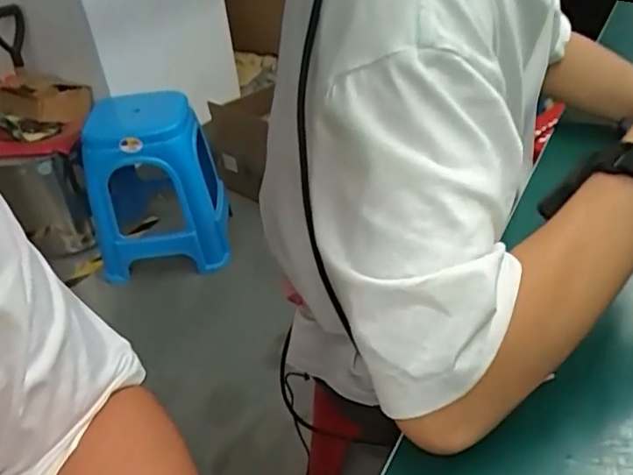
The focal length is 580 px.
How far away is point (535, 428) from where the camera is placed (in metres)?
0.39

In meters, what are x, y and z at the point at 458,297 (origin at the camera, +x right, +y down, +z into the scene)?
(0.076, 0.032, 0.312)

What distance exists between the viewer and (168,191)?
187.5cm

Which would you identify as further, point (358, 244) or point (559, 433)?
point (559, 433)

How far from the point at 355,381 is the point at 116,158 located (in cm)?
122.2

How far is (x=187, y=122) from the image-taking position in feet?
5.34

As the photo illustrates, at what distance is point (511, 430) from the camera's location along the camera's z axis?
37.9cm

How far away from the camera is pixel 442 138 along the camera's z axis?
1.051 ft

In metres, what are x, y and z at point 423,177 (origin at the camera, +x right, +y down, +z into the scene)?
(0.057, -0.032, 0.310)

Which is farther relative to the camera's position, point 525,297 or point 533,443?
point 533,443

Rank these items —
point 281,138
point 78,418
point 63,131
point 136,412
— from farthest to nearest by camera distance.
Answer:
point 63,131, point 281,138, point 136,412, point 78,418

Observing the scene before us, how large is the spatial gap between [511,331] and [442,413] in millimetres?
61

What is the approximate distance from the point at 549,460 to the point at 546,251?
0.14 m

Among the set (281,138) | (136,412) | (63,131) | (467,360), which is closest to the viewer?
(467,360)

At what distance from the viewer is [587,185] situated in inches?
14.90

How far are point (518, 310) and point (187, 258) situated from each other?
56.16 inches

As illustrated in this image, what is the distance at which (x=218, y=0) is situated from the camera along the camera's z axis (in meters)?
2.13

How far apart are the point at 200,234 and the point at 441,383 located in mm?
1396

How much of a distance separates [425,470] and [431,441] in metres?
0.03

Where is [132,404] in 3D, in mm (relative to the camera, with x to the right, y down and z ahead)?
(-123, 112, 389)

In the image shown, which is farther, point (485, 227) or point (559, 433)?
point (559, 433)

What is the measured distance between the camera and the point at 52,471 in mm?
346

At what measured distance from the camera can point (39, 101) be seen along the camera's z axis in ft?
5.68
